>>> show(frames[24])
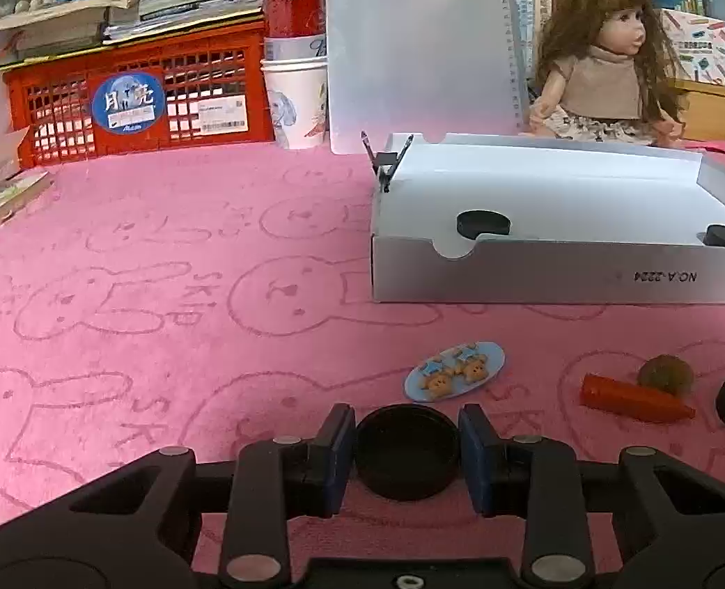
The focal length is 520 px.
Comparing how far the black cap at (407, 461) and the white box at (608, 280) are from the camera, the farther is the white box.
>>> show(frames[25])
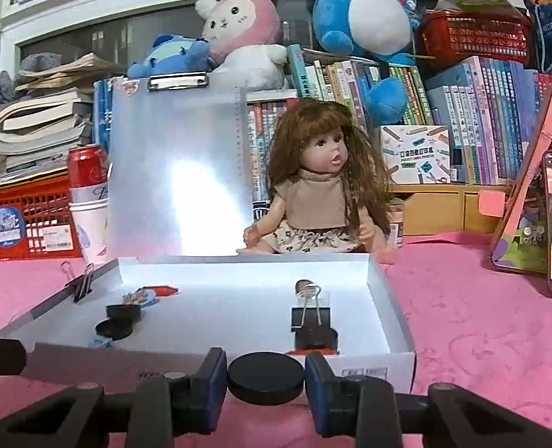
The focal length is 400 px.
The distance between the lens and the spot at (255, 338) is 31.9 centimetres.
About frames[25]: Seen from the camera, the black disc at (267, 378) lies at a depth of 12.6 centimetres.
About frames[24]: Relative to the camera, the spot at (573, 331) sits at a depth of 22.8 centimetres.
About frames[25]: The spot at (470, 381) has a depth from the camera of 23.8 centimetres.
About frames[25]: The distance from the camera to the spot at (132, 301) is 38.2 centimetres.
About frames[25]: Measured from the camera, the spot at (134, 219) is 58.6 centimetres away.
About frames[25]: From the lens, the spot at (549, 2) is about 59.5 centimetres away.
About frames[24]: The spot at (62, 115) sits 58.7 centimetres from the camera.
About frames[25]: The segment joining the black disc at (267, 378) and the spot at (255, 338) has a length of 19.8 centimetres.
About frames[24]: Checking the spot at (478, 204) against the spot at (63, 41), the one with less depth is the spot at (478, 204).
